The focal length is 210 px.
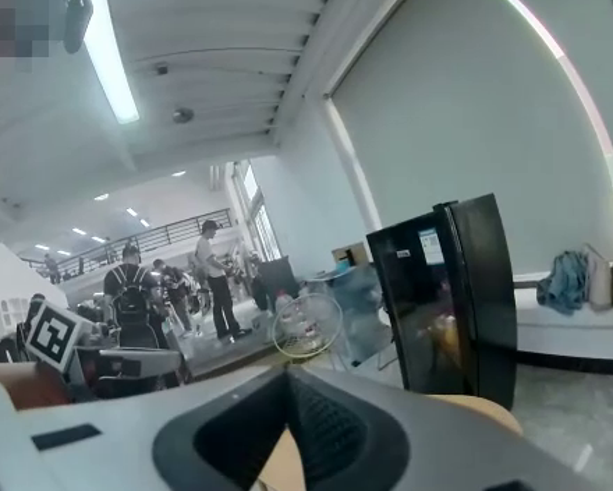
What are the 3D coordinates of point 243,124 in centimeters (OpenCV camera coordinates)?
(-81.9, -163.5, 252.8)

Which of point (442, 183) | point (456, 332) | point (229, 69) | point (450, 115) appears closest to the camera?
point (456, 332)

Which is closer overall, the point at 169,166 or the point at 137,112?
the point at 137,112

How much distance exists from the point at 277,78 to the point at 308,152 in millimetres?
912

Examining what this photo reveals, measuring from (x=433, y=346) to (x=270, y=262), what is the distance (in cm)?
262.5

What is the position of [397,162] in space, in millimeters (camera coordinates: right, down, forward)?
(775, -702, 1664)

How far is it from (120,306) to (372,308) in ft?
7.565

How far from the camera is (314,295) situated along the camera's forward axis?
6.552ft

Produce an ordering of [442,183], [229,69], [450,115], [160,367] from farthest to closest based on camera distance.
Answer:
1. [229,69]
2. [442,183]
3. [450,115]
4. [160,367]

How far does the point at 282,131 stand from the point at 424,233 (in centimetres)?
272.1

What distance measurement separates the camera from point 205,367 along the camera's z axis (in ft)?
6.536

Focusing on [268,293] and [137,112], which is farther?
[268,293]

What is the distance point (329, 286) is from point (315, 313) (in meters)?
0.540

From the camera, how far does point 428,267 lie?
24.80 inches

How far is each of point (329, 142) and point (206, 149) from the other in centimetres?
164.8

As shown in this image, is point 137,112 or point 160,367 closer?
point 160,367

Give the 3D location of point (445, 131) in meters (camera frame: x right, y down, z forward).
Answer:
(0.971, -0.794, 1.242)

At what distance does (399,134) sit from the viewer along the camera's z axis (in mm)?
1565

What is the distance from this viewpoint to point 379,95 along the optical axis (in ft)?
5.165

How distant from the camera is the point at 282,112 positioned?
8.075 ft

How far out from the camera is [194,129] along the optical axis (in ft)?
7.137

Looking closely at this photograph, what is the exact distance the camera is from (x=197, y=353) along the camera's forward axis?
241.4 cm

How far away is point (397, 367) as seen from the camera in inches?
56.90
